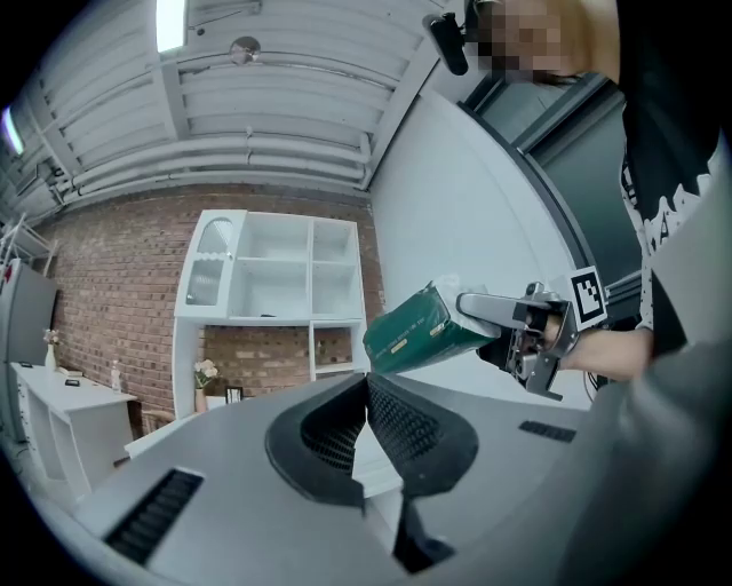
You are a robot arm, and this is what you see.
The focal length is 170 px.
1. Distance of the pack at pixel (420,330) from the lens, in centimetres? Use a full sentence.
In this image, the depth of the pack at pixel (420,330) is roughly 19.5 cm.
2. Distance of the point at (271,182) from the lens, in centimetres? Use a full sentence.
In this image, the depth of the point at (271,182) is roughly 133.6 cm.
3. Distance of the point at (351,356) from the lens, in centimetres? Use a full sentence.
In this image, the depth of the point at (351,356) is roughly 114.6 cm.
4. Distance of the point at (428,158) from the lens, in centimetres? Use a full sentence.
In this image, the depth of the point at (428,158) is roughly 88.9 cm.
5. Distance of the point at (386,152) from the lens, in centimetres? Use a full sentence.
In this image, the depth of the point at (386,152) is roughly 137.9 cm.
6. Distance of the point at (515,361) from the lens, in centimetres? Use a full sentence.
In this image, the depth of the point at (515,361) is roughly 17.8 cm.
